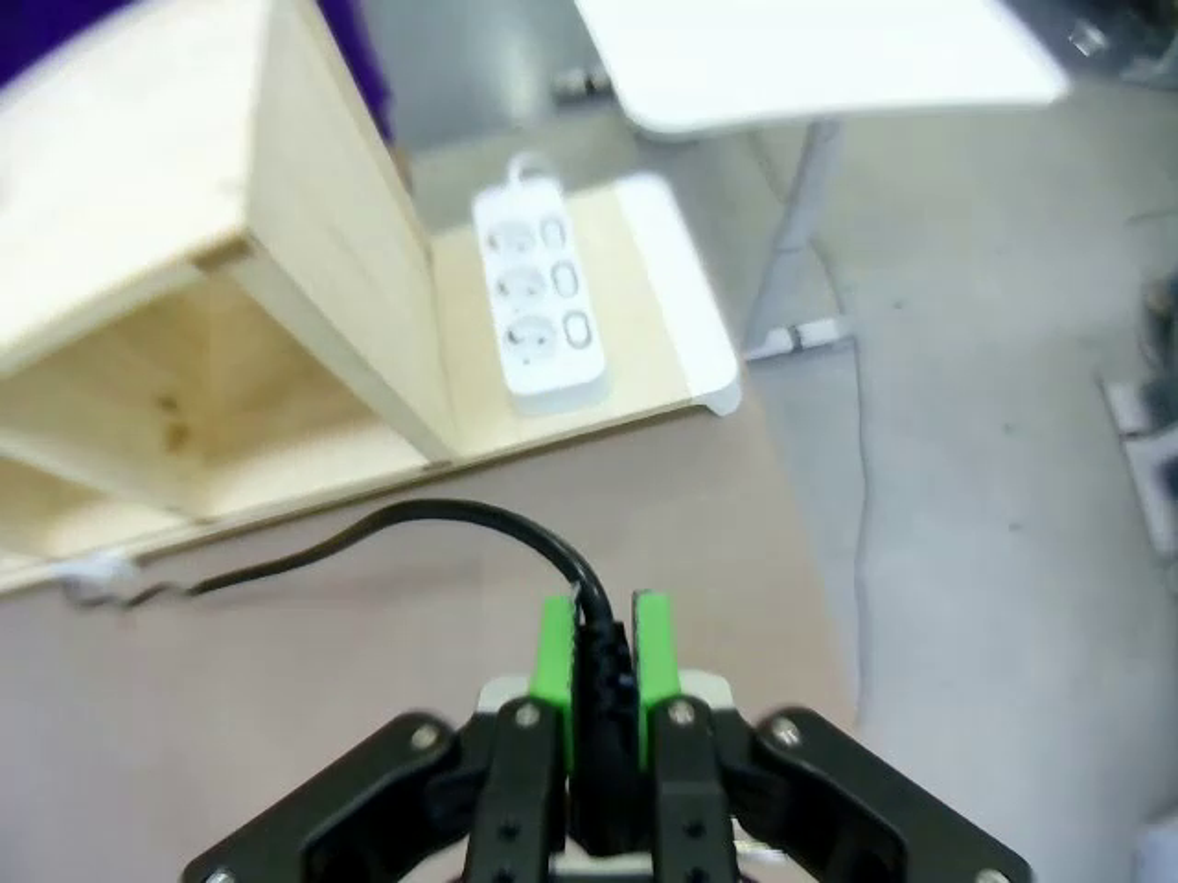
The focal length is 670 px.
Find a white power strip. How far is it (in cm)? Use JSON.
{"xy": [542, 311], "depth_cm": 44.4}
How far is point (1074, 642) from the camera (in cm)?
124.9
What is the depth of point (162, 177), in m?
0.192
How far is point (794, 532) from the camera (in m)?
0.480
